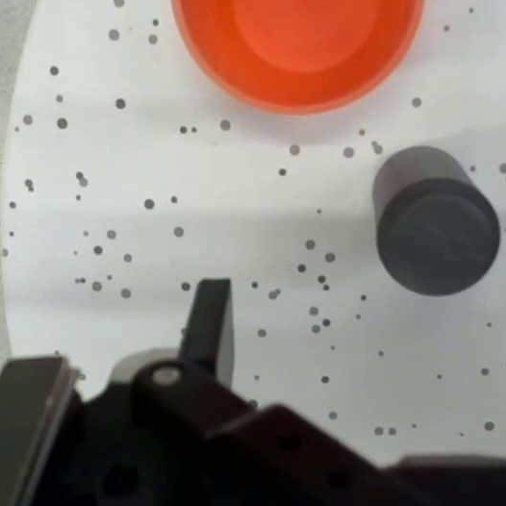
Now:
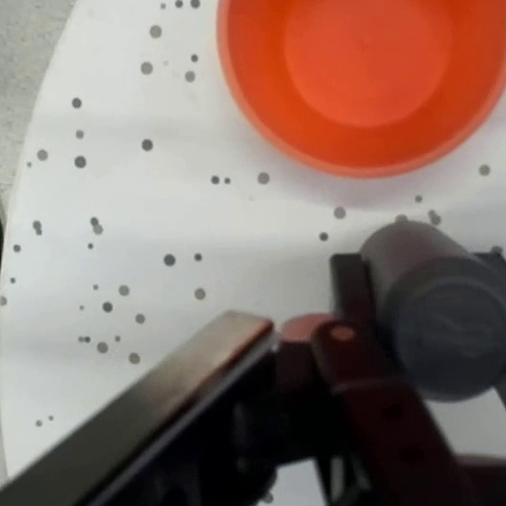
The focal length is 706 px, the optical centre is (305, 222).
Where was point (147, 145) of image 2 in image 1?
[120, 104]
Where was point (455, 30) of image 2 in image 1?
out of view
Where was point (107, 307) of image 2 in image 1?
[97, 250]
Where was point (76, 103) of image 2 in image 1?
[53, 71]
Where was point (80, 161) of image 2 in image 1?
[62, 122]
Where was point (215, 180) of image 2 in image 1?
[183, 130]
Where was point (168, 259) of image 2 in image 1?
[148, 203]
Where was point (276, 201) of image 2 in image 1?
[238, 144]
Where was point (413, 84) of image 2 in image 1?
[348, 31]
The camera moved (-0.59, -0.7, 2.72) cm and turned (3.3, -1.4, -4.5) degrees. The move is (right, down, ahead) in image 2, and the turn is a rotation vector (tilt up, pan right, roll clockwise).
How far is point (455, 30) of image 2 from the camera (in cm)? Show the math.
Same point in image 1: out of view, so can't triangulate
Depth ~ 16.7 cm
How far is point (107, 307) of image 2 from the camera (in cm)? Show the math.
Same point in image 1: (97, 250)
Lens distortion: small
Corrected for the turn = (97, 250) rotated by (-3.3, 1.4, 4.5) degrees = (112, 275)
Shift in y = 275 - 307 = -32 px
Pixels from centre = 275 - 222 = 53 px
Depth = (focal length * move down - pixels from centre * move ahead) / shift = (706 * (-0.7) - 53 * 2.72) / (-32) = (-494.2 - 144.16) / (-32) = -638.36 / (-32) = 19.9 cm
